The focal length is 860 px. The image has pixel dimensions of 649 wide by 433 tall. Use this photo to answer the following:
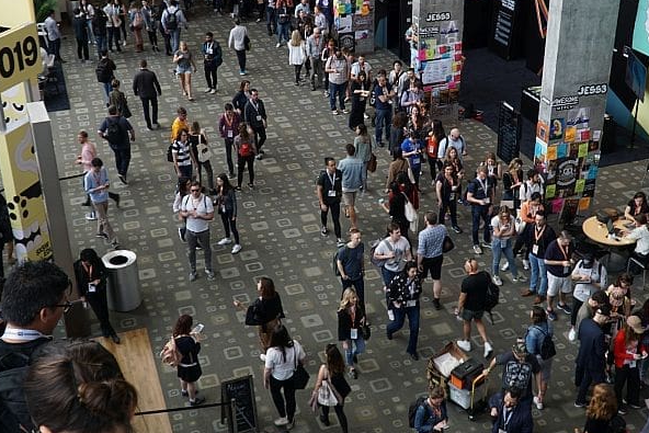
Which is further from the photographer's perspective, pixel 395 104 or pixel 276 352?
pixel 395 104

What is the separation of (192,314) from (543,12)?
11.9 metres

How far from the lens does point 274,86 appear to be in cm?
1985

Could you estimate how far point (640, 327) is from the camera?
927cm

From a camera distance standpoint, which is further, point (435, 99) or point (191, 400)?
point (435, 99)

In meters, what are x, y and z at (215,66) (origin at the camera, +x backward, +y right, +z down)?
(-18.92, -2.41, -3.32)

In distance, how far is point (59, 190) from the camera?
10734 millimetres

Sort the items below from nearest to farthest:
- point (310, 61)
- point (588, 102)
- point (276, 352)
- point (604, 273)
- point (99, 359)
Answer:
point (99, 359)
point (276, 352)
point (604, 273)
point (588, 102)
point (310, 61)

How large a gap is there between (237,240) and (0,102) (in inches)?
163

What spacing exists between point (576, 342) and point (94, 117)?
11568 mm

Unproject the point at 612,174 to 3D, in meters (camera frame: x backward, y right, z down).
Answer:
(-15.38, 5.14, -0.75)

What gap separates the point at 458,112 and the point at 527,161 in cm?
248

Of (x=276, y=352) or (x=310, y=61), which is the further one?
(x=310, y=61)

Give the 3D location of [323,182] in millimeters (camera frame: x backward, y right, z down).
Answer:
(-12756, -8, -506)

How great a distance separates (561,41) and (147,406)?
310 inches

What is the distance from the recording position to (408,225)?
12.8 meters

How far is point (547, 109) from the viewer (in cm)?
1333

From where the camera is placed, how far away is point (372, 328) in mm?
11301

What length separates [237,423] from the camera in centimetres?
925

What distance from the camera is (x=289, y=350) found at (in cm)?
903

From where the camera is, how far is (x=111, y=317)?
38.3 feet

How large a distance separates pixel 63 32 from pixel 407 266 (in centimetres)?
1727

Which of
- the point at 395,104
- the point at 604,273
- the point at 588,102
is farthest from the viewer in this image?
the point at 395,104
